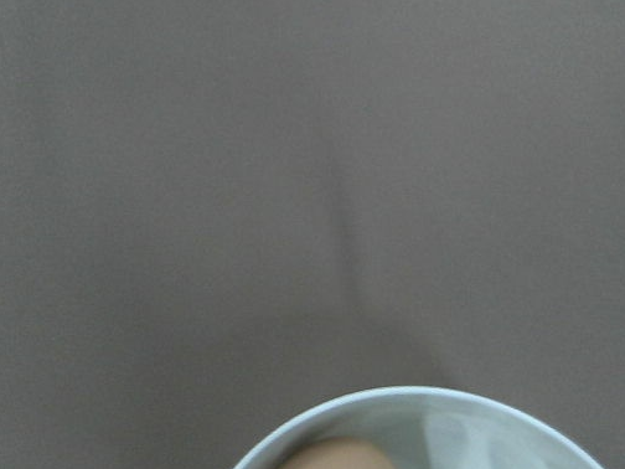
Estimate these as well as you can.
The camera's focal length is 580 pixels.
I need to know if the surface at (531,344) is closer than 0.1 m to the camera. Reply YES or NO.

NO

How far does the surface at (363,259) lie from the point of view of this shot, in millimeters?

It's 195 mm away.

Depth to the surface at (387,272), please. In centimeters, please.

19.4 cm.

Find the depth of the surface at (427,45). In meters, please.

Depth: 0.202 m.

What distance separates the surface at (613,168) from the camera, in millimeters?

194 mm or so.

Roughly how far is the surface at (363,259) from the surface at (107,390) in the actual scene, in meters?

About 0.096 m.

